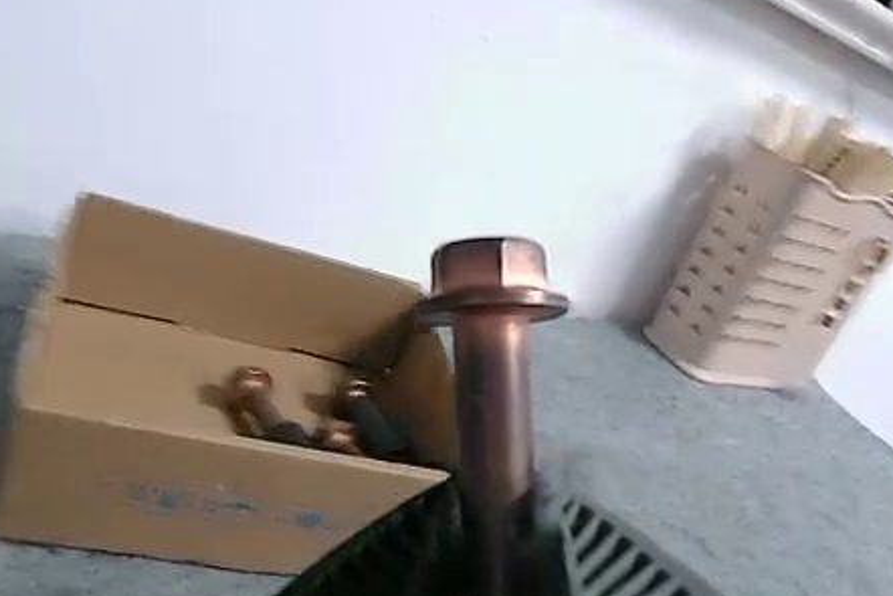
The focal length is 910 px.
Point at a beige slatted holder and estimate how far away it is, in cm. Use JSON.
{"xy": [780, 265], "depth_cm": 61.3}
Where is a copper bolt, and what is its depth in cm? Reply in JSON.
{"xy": [498, 510], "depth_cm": 11.6}
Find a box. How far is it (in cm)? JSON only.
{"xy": [102, 465], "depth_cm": 26.8}
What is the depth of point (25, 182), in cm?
41.5
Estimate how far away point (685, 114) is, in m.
0.601
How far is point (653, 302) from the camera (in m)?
0.690
